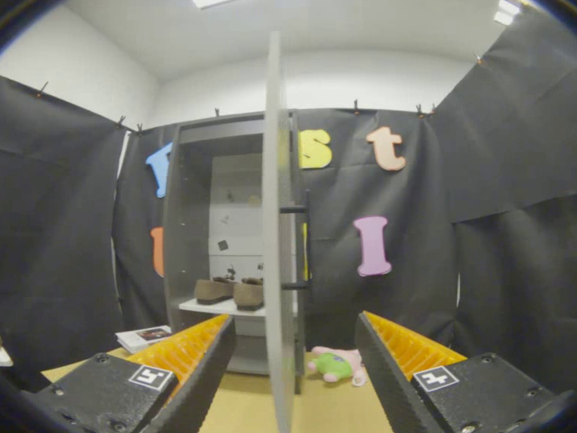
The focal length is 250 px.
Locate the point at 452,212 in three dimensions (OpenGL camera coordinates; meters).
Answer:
(0.837, 0.033, -1.074)

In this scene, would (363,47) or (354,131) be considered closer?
(354,131)

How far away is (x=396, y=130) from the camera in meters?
1.247

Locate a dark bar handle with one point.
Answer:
(308, 250)

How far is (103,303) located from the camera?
94.1 centimetres

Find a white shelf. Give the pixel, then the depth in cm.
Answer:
(208,307), 61.7 cm

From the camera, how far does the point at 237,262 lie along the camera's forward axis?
88.5 cm

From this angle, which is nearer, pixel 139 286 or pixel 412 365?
pixel 412 365

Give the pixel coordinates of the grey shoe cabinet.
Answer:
(196, 211)

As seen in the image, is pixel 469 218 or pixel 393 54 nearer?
pixel 469 218

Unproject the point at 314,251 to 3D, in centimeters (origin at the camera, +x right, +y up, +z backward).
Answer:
(12.2, -18.6, -114.2)

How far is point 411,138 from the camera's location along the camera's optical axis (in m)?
1.217

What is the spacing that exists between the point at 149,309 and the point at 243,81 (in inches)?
86.54

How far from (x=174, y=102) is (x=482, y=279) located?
283.9cm

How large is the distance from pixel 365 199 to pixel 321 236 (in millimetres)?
306

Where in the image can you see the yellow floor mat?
[325,419]

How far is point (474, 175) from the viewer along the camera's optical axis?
0.883 meters

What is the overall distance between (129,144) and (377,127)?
1528mm

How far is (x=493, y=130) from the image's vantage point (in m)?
0.708

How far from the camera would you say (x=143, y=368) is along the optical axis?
66 mm

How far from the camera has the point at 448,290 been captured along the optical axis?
1013 mm
